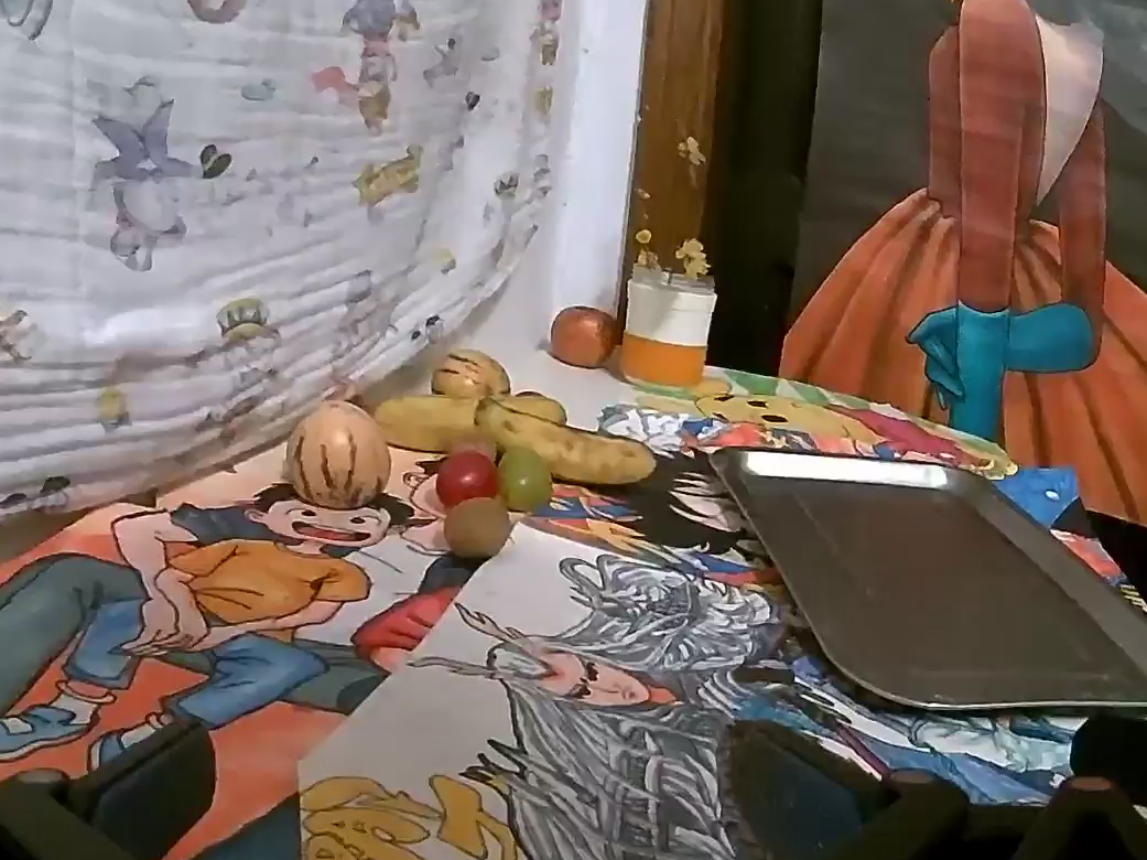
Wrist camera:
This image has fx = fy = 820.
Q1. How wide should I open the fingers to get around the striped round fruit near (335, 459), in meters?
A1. 0.049

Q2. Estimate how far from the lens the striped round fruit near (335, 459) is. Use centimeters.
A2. 36.7

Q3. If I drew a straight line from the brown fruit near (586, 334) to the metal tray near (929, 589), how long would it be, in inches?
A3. 18.2

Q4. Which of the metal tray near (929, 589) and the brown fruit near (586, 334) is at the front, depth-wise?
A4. metal tray

